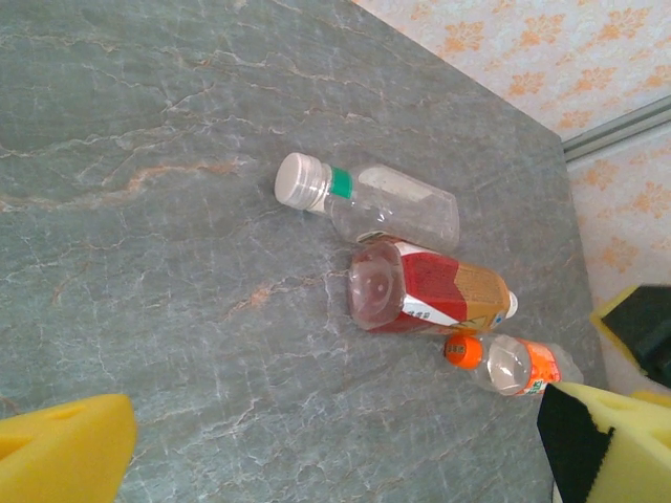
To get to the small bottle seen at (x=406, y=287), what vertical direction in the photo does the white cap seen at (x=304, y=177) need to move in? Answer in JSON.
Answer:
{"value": "down"}
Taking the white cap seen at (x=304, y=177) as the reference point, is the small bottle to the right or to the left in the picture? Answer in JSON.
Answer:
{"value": "right"}
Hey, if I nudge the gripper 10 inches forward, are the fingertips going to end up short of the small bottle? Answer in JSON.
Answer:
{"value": false}
